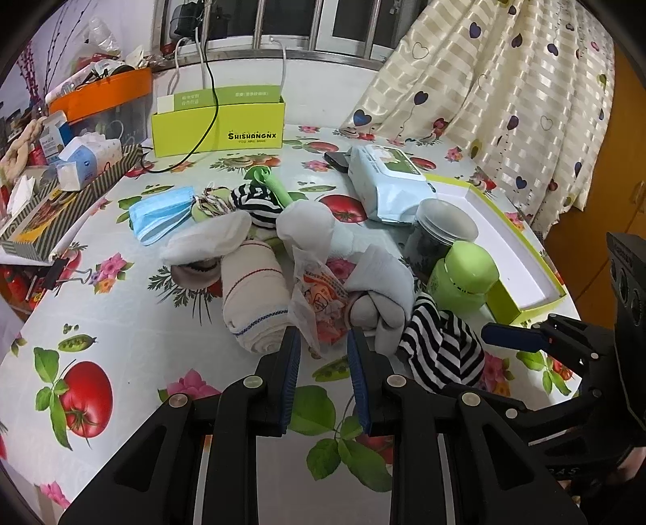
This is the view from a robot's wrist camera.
### Distance of the crinkled plastic packet at 318,299 from the lens?
6.6 inches

### What distance is the point at 471,256 from the camera at?
7.2 inches

### What's the 3D distance the striped sock at 440,343 to the point at 307,229?
5.2 inches

### Distance between the beige rolled sock at 254,299 and the blue face mask at 161,214 please
7.0 inches

### What's the depth to the beige rolled sock at 254,299?
5.8 inches

### From where this photo was taken, how far away is the blue face mask at 161,214?
9.0 inches

### which is nearer, the point at 156,220 or the striped sock at 440,343
the striped sock at 440,343

### how about the white sock at 209,238, is it farther than 13 inches from the camera
Yes or no?
no

